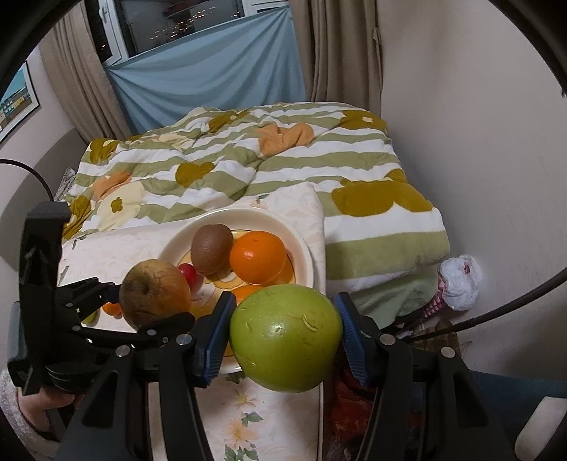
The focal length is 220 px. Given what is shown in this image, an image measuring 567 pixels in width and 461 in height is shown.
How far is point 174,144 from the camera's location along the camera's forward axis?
858mm

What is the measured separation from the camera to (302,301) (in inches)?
3.54

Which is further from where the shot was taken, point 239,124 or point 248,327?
point 239,124

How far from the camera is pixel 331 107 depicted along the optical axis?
90.7 cm

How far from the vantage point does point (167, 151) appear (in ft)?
2.616

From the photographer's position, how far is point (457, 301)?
0.443 m

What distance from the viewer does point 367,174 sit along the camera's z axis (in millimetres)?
598

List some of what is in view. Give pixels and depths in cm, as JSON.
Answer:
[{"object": "green apple", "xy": [285, 337], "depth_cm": 8.0}, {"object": "white plastic bag", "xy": [460, 284], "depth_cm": 44.1}, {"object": "striped quilt", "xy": [248, 170], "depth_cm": 66.2}]

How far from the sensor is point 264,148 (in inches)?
27.97

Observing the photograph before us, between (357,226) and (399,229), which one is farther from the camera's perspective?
(357,226)

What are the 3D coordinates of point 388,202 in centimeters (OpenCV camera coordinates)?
(21.1, -8.2, 40.2)

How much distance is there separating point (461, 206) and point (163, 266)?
2.439 ft

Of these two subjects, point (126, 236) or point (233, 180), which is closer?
point (126, 236)

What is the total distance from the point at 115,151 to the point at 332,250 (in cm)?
112.2

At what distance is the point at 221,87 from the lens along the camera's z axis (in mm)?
1111

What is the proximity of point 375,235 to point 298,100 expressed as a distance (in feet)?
4.090

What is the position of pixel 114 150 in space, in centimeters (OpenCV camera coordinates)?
(-87.3, -47.6, 78.7)

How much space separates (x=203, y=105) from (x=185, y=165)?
2.830 ft
